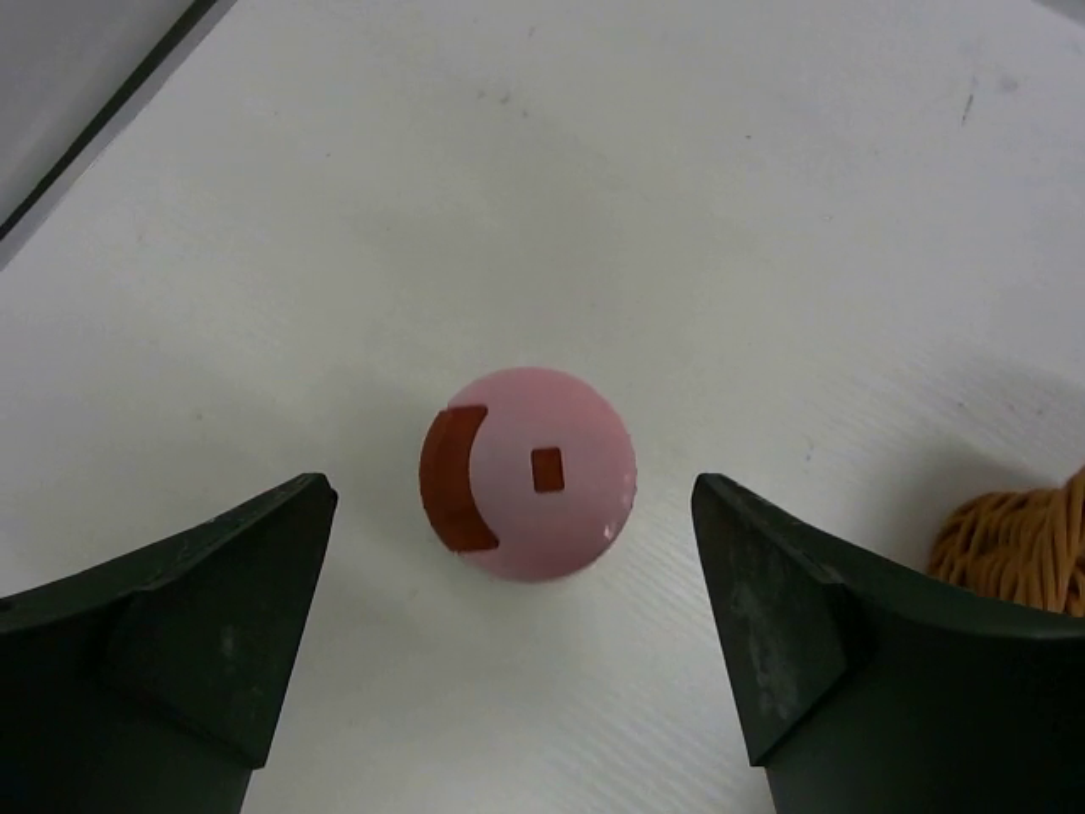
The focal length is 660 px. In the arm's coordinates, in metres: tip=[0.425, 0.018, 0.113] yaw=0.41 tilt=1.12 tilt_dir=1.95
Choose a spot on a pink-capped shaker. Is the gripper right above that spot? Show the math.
Pink-capped shaker: pixel (529, 477)
Going straight down, the gripper lands at: (508, 489)
Offset right in the picture ~ 0.004 m
Offset up in the picture ~ 0.000 m
Picture right, in the arm's axes = (cos(yaw), sin(yaw)) = (cos(0.41), sin(0.41)) = (0.917, 0.399)
Picture up, in the arm's axes = (-sin(yaw), cos(yaw)) = (-0.399, 0.917)
Move = offset right * picture right + offset up * picture up = 0.004 * (0.917, 0.399) + 0.000 * (-0.399, 0.917) = (0.004, 0.002) m
New position = tip + move = (0.425, 0.018) + (0.004, 0.002) = (0.429, 0.020) m
Length of the move = sqrt(0.004**2 + 0.002**2) = 0.004 m
Lined up (within 0.02 m)? 0.004 < 0.02, so yes
